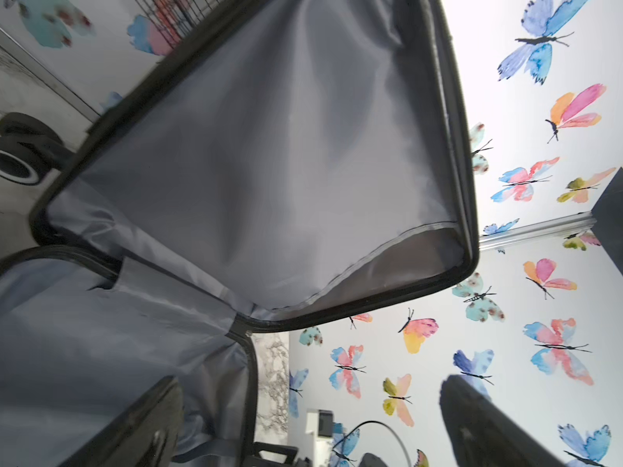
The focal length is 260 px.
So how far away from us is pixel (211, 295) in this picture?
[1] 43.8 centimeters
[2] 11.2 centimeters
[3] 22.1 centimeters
1
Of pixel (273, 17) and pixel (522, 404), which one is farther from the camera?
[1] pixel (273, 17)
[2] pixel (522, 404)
2
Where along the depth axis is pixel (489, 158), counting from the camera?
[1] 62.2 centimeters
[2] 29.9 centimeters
1
